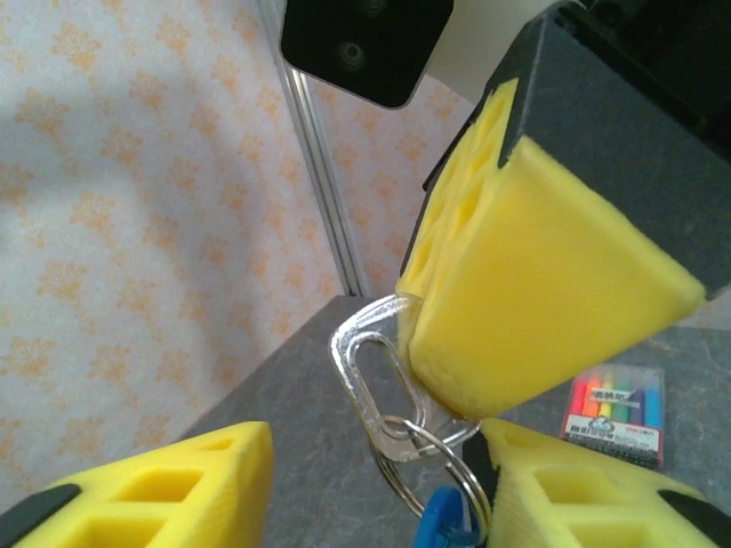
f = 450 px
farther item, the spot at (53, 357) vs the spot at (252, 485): The spot at (53, 357).
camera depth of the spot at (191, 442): 8 cm.
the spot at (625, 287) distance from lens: 6 cm.
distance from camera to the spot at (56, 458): 55 cm.
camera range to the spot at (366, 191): 87 cm.
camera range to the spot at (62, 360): 55 cm.
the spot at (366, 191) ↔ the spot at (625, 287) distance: 83 cm.
